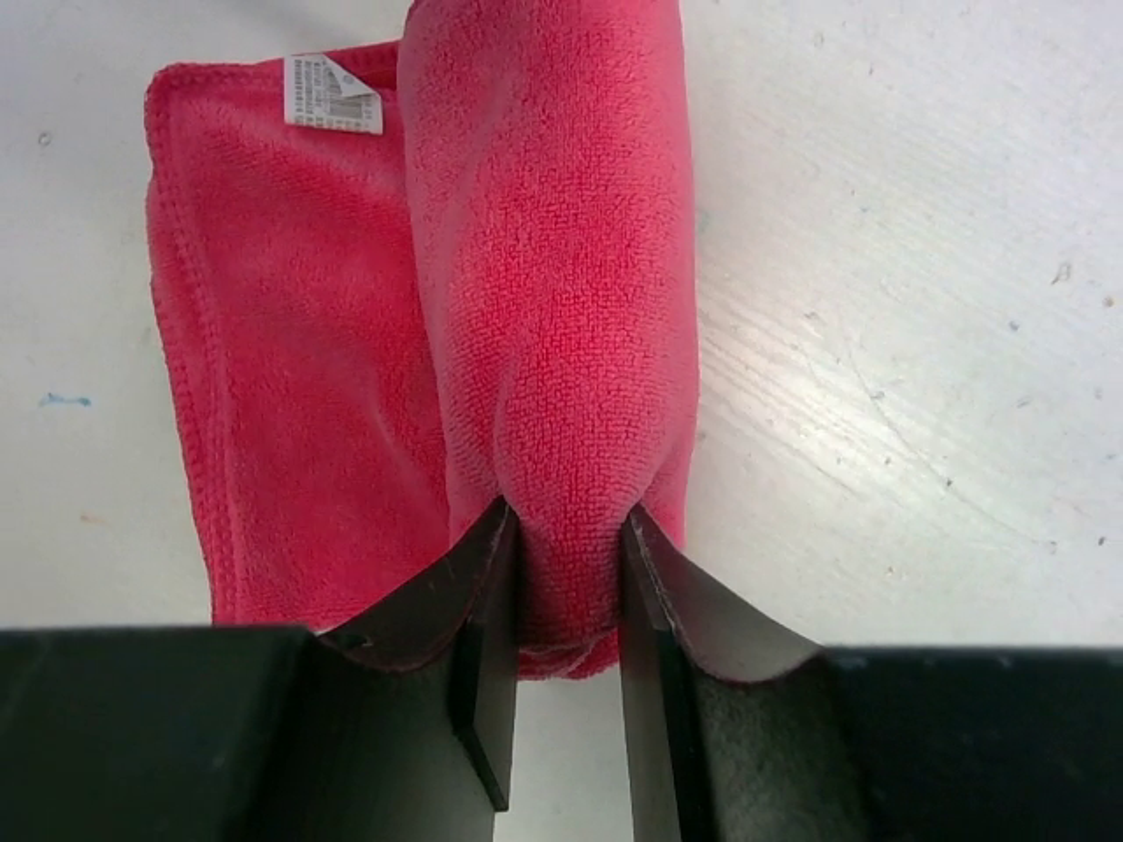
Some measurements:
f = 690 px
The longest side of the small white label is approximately 1 inch.
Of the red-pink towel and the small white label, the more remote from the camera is the small white label.
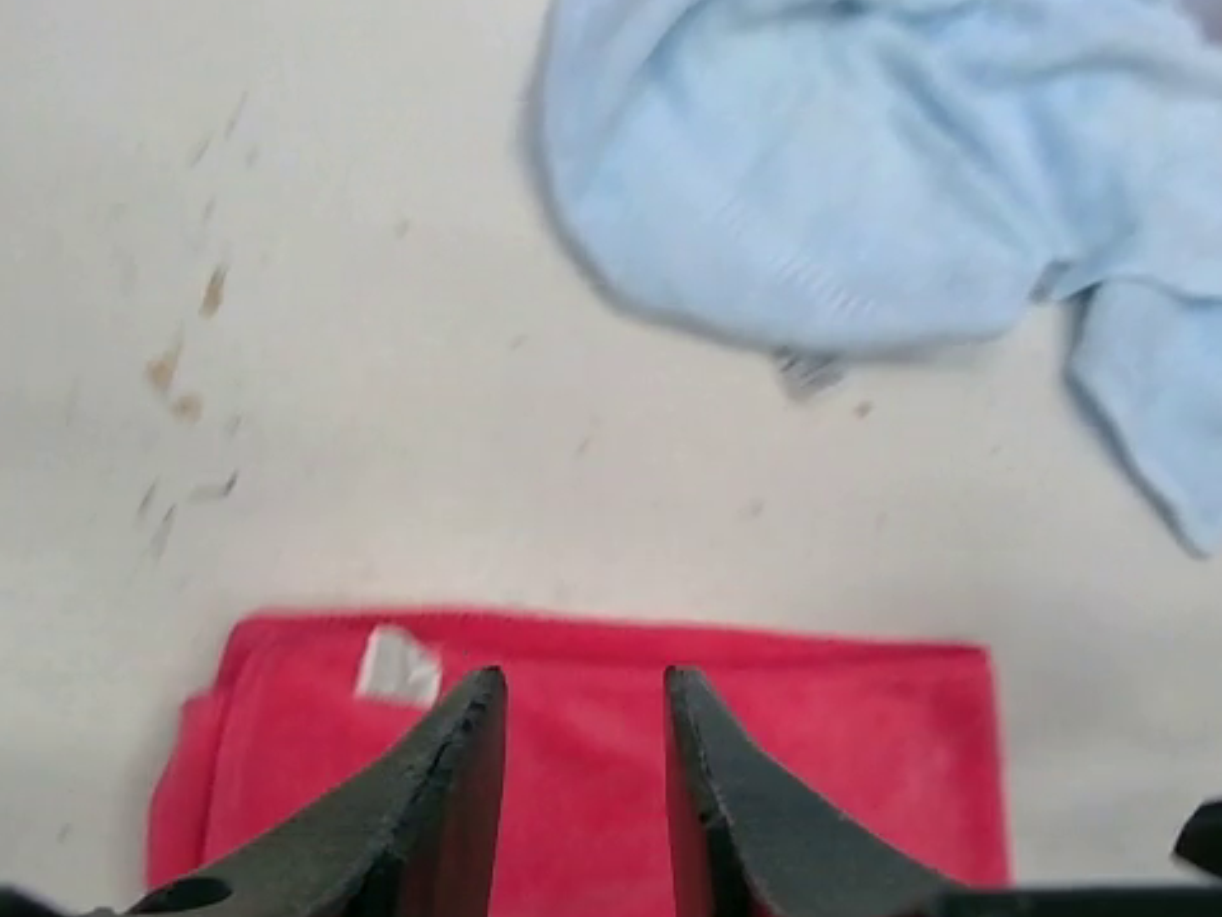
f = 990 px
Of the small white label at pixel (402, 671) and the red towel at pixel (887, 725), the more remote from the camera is the red towel.
